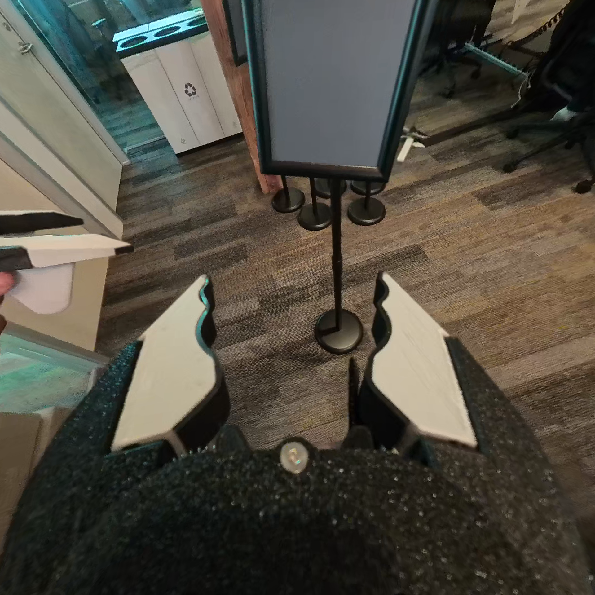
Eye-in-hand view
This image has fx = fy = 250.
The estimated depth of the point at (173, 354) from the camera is 8.1 cm.
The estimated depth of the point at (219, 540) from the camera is 4.1 cm.
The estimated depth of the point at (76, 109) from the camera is 206.8 cm.
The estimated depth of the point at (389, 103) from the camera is 38.4 cm.
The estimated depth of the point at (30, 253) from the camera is 16.1 cm.
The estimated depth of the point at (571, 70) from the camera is 130.8 cm.
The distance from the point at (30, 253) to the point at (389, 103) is 47.1 cm.
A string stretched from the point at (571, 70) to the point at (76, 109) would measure 337.7 cm.
